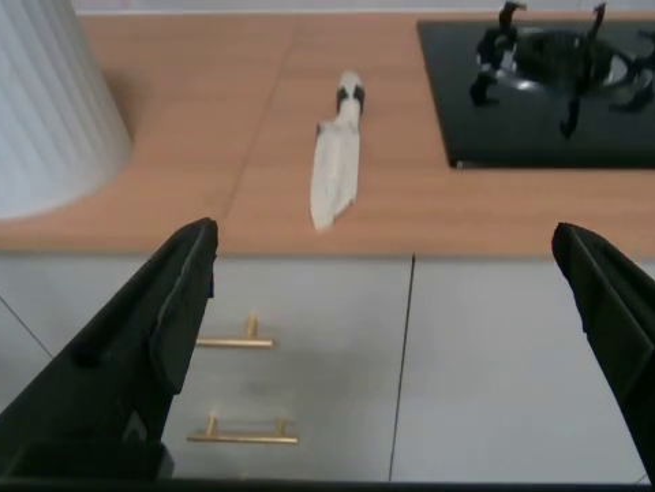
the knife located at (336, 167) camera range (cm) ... 41.2
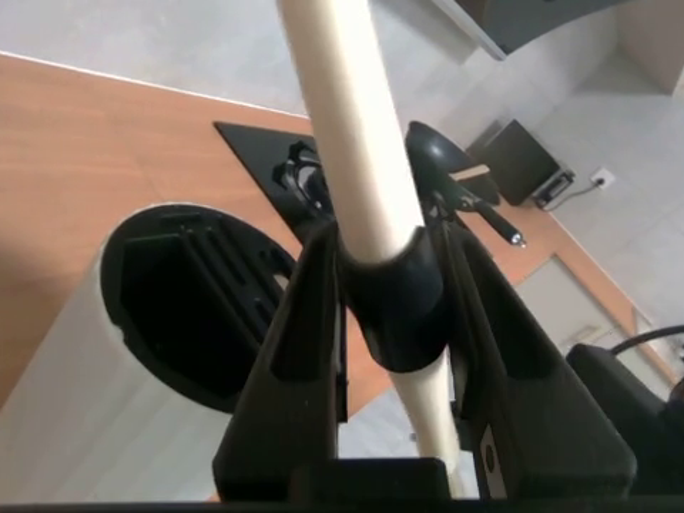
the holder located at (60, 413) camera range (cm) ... 23.7
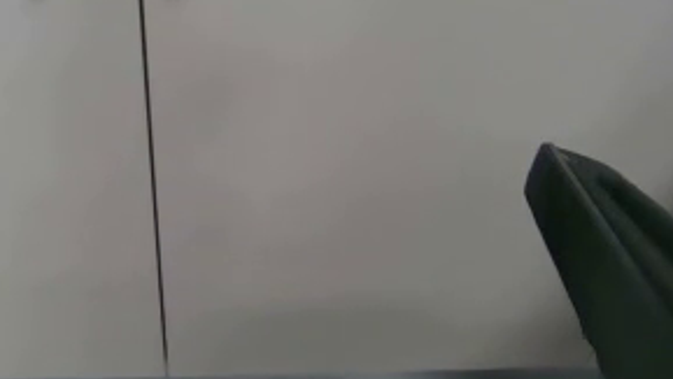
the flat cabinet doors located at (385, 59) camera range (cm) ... 51.3
